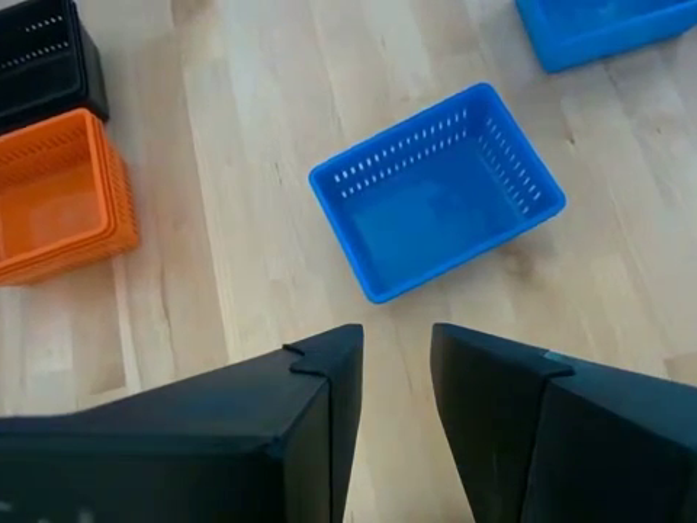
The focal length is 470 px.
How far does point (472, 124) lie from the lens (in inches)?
15.51

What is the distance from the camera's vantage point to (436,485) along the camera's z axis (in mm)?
353

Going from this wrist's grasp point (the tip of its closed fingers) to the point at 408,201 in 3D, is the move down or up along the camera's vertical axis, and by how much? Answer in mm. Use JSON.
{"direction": "up", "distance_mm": 73}

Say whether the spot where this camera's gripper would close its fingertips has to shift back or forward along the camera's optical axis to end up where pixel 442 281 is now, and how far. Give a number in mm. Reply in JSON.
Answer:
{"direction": "forward", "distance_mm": 285}

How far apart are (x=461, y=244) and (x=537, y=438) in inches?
13.56

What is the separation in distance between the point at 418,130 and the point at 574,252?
6.45 inches

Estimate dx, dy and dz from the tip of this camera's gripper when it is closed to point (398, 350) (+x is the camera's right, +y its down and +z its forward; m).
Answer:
(0.029, 0.053, 0.275)

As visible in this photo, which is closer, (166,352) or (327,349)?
(327,349)

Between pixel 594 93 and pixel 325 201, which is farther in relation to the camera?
pixel 594 93

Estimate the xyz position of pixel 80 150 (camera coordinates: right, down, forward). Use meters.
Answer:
(-0.244, -0.101, 0.430)

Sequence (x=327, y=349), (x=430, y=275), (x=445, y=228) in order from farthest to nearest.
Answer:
(x=445, y=228) → (x=430, y=275) → (x=327, y=349)

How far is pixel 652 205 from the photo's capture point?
0.389 m

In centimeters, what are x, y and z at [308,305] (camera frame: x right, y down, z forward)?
(-3.4, 3.8, 40.3)

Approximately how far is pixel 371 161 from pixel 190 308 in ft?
0.661

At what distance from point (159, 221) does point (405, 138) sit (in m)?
0.240

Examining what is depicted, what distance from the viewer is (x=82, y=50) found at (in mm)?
433

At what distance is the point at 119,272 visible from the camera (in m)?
0.433

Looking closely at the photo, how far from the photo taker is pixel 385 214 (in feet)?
1.347

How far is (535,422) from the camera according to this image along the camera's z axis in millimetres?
61

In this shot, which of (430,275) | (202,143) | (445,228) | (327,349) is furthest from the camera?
(202,143)

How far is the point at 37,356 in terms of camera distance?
0.420 meters

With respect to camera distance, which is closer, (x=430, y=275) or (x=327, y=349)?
(x=327, y=349)

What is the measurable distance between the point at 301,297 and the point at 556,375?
1.154 ft

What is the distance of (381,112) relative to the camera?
0.441m

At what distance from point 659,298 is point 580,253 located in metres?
0.069

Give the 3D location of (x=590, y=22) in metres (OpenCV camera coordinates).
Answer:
(0.223, -0.220, 0.428)

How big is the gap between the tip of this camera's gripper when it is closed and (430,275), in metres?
0.237
